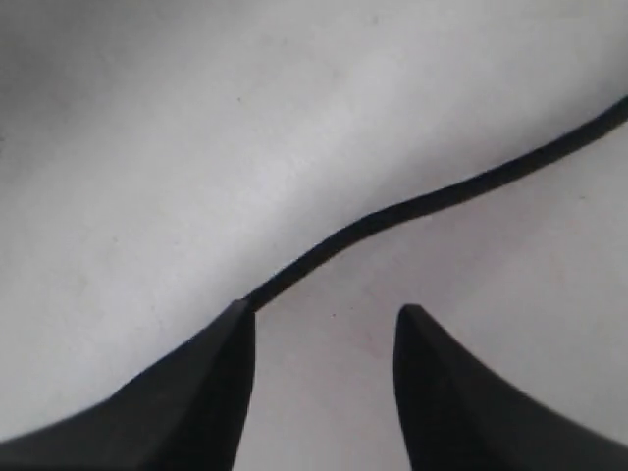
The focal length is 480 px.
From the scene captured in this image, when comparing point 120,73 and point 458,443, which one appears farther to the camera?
point 120,73

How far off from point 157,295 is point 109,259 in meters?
0.022

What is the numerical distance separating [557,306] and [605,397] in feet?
0.113

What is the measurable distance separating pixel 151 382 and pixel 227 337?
0.020 m

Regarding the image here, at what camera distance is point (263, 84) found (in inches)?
6.81

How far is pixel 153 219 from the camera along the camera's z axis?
0.582 feet

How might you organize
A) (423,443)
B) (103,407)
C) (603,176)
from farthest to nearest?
(603,176) > (423,443) > (103,407)

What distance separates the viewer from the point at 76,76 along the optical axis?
0.179 m

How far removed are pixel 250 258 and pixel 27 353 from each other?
92mm

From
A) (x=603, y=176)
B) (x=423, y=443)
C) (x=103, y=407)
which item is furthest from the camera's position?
(x=603, y=176)

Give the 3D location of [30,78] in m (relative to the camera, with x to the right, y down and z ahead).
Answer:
(-0.105, -0.051, 0.181)

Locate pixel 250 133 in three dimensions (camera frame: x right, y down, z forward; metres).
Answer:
(-0.022, -0.029, 0.174)

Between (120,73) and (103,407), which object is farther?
(120,73)

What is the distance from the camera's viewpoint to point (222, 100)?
174 mm

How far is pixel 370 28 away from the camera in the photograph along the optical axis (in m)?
0.170

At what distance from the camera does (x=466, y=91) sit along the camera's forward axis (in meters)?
0.167

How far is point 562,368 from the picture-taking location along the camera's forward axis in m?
0.165

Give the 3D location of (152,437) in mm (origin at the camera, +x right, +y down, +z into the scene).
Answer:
(-20, 28, 61)

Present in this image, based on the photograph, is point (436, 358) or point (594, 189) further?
point (594, 189)

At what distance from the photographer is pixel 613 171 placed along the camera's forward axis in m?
0.162

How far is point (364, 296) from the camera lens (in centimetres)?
17.0

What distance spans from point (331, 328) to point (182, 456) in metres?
0.110

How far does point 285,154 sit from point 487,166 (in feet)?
0.230
